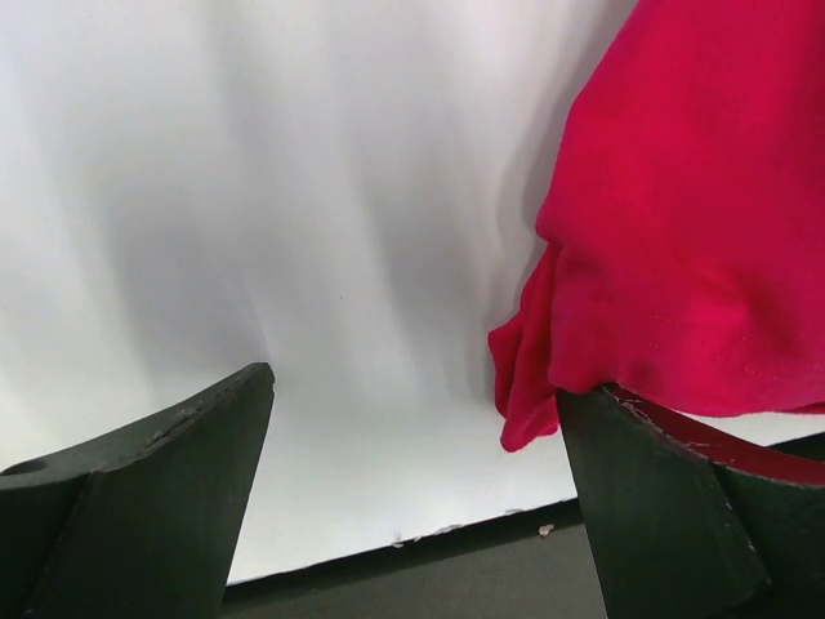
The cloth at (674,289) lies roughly 3 inches from the fingertips.
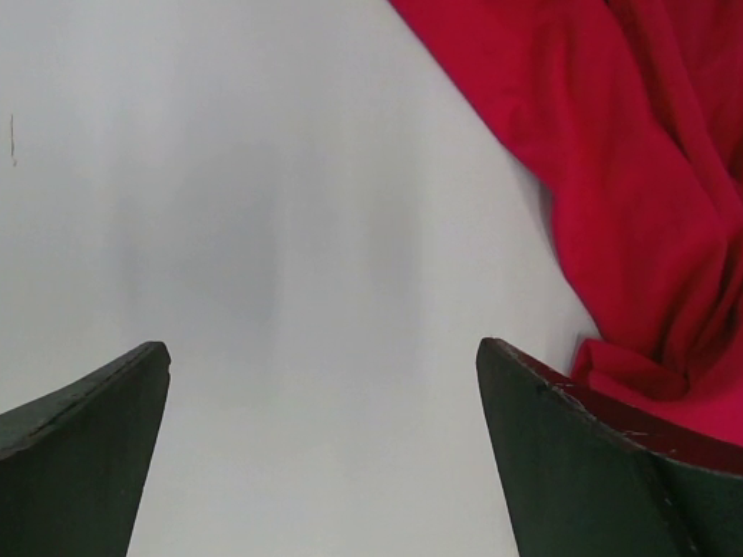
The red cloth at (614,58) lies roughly 10 inches from the fingertips.
